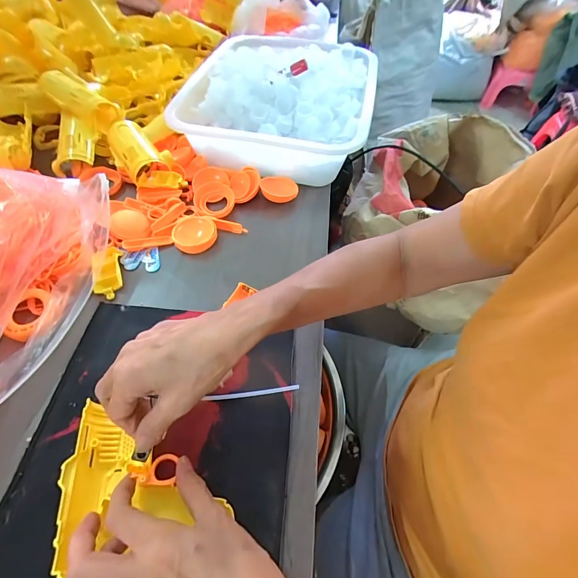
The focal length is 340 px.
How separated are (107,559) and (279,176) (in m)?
0.473

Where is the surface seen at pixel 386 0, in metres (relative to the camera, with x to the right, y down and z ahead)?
(0.257, -0.756, 0.897)

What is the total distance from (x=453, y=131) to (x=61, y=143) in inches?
28.92

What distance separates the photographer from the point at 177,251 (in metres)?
0.448

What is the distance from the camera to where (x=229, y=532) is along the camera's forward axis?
0.761 ft

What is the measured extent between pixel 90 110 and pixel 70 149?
8.0 cm

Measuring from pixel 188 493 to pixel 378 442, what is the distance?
0.930 feet

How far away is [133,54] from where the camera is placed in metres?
0.663

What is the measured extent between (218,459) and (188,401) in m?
0.101

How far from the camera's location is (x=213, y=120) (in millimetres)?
559

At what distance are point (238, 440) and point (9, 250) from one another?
1.047ft

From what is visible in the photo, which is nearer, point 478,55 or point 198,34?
point 198,34

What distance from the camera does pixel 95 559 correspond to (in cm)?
21.5

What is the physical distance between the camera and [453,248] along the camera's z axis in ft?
1.003

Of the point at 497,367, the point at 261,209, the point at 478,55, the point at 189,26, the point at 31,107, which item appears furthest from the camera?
the point at 478,55

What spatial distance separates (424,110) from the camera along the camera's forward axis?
1315 mm

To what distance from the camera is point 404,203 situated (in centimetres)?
55.2

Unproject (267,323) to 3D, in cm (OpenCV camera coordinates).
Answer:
(-1.5, 2.5, 24.9)

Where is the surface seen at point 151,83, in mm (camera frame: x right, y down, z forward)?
(-237, -353, 588)

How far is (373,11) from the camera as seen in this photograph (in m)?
0.906

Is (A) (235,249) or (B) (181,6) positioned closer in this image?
(A) (235,249)

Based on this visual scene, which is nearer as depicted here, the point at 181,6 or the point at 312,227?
the point at 312,227

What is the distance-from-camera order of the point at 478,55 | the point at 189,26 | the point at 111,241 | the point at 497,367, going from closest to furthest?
the point at 497,367
the point at 111,241
the point at 189,26
the point at 478,55
